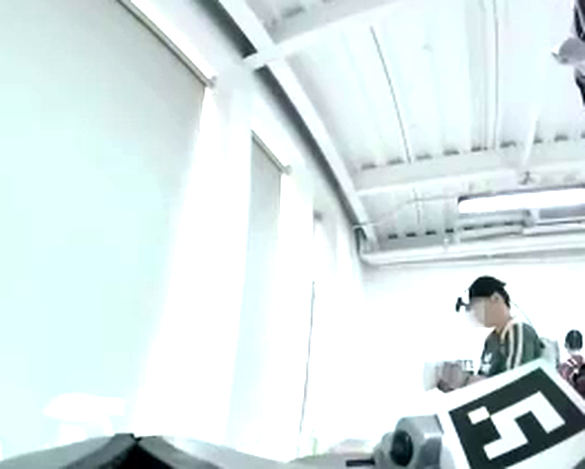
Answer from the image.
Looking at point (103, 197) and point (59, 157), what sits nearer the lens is point (59, 157).
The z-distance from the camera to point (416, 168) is 3.449 m.
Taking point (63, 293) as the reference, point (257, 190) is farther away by 1.566 m.
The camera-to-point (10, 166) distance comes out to 0.714 m.
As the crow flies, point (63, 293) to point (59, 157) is 0.456 m.
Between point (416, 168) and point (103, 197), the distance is 3.042 m.
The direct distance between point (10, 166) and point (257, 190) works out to 1.786 m.
